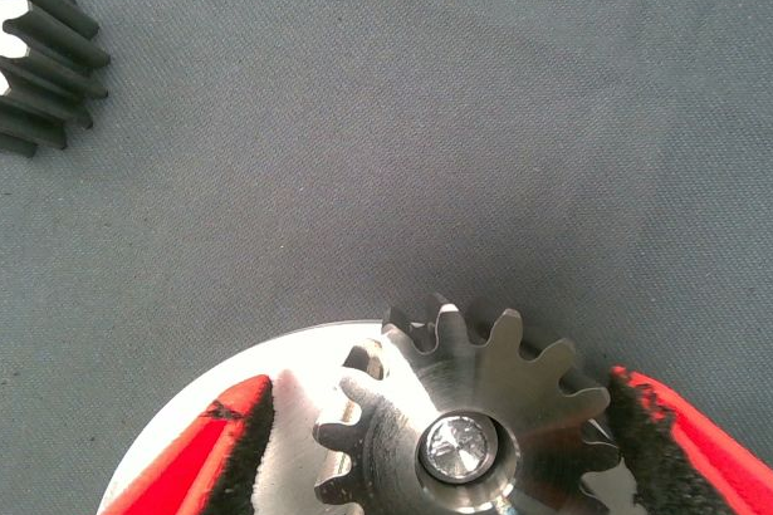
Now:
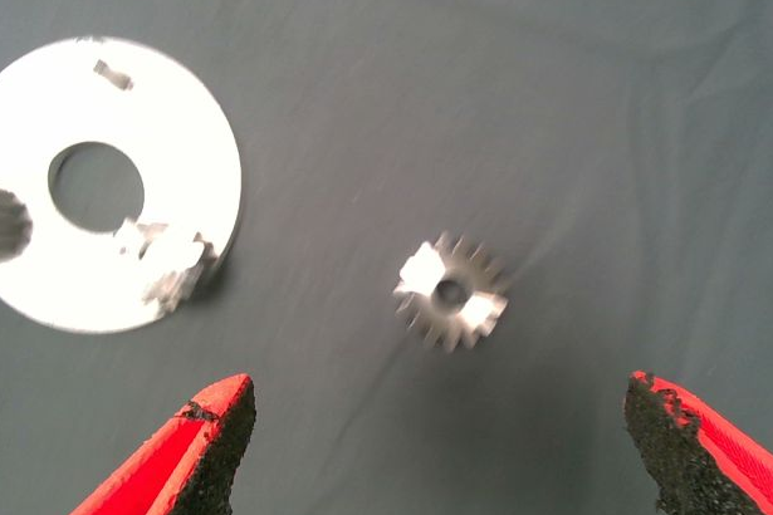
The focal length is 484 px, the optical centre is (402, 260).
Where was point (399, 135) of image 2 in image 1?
out of view
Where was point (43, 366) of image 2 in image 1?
out of view
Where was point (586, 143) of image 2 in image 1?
out of view
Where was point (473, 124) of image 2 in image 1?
out of view
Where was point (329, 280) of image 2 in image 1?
out of view
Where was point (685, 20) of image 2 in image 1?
out of view
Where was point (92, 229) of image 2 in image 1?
out of view
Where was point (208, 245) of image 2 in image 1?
out of view
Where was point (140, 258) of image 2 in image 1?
out of view
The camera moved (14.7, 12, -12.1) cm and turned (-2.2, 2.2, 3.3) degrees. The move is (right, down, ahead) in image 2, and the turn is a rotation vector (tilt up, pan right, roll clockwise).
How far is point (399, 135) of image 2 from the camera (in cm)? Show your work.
Match in image 1: out of view, so can't triangulate
Estimated depth: about 24.6 cm
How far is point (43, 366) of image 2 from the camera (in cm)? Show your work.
Match in image 1: out of view, so can't triangulate
Estimated depth: about 24.6 cm
